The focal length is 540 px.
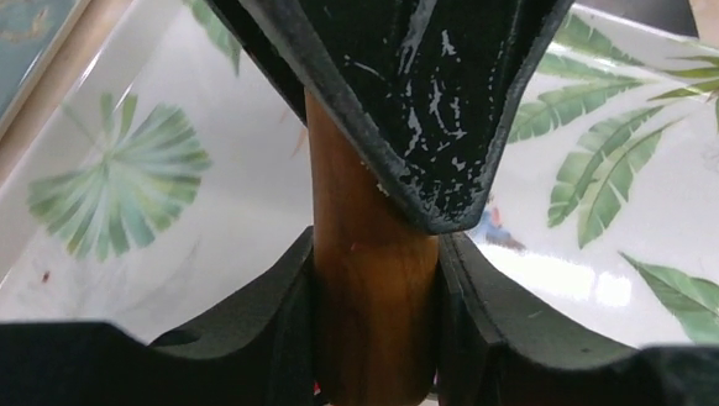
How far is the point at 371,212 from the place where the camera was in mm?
103

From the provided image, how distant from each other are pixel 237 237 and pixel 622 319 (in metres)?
0.15

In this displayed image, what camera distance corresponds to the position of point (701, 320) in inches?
7.81

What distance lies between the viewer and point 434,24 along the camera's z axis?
7.3 centimetres

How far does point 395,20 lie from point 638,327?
0.18 meters

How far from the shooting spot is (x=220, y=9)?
10.0 centimetres

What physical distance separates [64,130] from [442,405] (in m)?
0.19

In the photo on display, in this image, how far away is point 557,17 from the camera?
0.254 ft

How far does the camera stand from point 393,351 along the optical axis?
0.373ft

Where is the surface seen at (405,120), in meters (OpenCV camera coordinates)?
(0.007, -0.013, 0.081)

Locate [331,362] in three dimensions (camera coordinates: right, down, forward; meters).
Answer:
(-0.006, 0.034, 0.117)

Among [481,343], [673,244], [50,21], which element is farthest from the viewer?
[50,21]

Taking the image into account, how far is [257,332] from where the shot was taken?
77 mm

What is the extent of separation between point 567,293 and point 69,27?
248 mm

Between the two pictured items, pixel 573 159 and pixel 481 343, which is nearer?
pixel 481 343

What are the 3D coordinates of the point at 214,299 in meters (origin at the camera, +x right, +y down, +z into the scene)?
(-0.054, 0.036, 0.205)

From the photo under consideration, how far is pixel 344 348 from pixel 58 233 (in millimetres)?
155

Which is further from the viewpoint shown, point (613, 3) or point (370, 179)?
point (613, 3)

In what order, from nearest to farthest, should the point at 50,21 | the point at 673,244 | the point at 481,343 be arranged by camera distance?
the point at 481,343 < the point at 673,244 < the point at 50,21

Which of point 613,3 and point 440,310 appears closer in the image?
point 440,310

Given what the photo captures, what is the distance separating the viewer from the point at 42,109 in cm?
23.9

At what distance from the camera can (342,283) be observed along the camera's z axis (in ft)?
0.36

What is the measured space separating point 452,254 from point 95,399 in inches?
3.70
